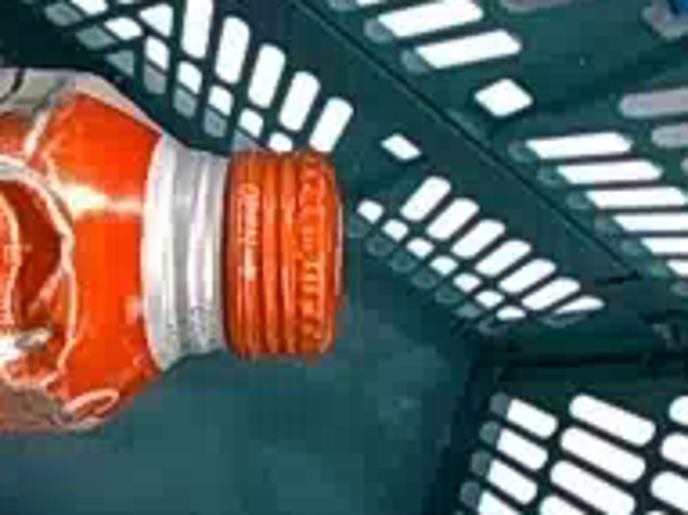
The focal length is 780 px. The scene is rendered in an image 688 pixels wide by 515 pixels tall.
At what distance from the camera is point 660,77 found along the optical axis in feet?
0.621

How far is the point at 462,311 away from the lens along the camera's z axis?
355 millimetres

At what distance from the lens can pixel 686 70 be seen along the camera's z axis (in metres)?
0.185

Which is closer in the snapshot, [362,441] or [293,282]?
[293,282]

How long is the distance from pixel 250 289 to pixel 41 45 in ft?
0.629

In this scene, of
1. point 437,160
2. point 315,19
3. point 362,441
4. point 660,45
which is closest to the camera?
point 660,45

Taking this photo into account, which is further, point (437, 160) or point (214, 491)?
point (214, 491)

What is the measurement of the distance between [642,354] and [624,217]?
0.256 feet

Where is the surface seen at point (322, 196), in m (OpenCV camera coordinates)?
(-0.004, -0.011, 0.136)

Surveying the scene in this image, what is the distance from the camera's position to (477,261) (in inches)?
11.77

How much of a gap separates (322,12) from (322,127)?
5.8 cm

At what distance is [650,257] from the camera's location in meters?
0.259

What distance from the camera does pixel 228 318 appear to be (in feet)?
0.442

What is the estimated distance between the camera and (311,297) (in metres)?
0.134

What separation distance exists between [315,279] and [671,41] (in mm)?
109

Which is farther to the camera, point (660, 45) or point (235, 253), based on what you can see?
point (660, 45)

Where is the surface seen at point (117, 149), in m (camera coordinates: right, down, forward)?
(-0.039, -0.018, 0.129)

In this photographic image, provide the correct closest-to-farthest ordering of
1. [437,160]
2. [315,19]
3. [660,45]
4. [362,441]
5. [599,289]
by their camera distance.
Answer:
[660,45] → [315,19] → [437,160] → [599,289] → [362,441]

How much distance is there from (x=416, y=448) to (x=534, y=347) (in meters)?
0.067

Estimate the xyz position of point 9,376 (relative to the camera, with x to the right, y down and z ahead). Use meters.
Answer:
(-0.054, 0.019, 0.121)

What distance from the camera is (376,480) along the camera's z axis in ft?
1.094

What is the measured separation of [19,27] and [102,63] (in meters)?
0.032

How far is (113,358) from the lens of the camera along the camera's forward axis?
12.9 centimetres
